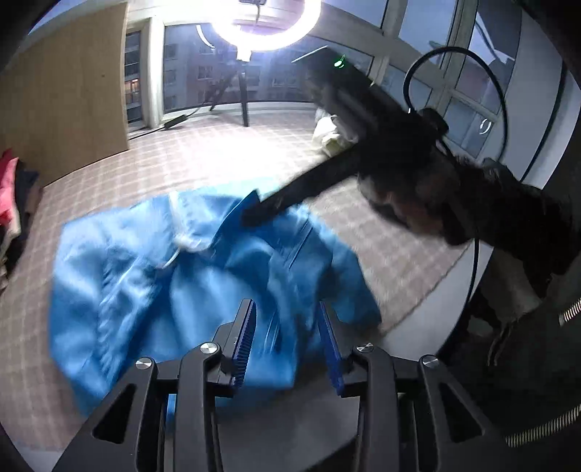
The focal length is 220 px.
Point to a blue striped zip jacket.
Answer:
(174,283)

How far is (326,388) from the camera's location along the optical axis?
0.575ft

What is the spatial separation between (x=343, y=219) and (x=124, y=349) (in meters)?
0.32

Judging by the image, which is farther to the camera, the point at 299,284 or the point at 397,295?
the point at 397,295

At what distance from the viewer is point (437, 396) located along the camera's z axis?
45 millimetres

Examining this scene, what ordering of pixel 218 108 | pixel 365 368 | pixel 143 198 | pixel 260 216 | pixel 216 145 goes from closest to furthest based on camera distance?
pixel 365 368
pixel 260 216
pixel 143 198
pixel 216 145
pixel 218 108

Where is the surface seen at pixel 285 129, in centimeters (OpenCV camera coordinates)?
(-0.7, -29.4, 52.2)

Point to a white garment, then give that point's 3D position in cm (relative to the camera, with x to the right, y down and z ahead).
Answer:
(330, 134), at (8.8, -22.4, 41.2)

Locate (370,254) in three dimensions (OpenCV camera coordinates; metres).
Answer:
(0.115, 0.016, 0.295)

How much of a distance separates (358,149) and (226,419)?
22.2 centimetres

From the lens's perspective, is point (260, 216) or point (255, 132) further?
point (255, 132)

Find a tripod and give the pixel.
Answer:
(244, 90)

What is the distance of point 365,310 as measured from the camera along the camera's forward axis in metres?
0.21

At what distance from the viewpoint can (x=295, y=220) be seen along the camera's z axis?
21.3 centimetres

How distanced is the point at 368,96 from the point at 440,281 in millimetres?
301

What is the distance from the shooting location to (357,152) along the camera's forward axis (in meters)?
0.11

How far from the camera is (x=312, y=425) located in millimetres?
150

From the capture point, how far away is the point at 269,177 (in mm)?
367

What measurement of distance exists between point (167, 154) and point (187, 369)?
1.412 feet

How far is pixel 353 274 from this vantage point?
0.21 m
